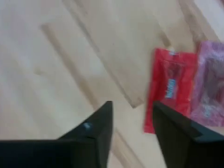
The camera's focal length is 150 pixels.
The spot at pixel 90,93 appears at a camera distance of 20.3 cm.
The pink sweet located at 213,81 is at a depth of 19.1 cm.
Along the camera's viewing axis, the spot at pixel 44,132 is 21.1 cm out.
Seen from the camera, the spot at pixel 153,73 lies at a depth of 19.6 cm.
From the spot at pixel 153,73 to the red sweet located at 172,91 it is 3.4 cm.
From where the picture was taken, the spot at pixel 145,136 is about 20.5 cm away.
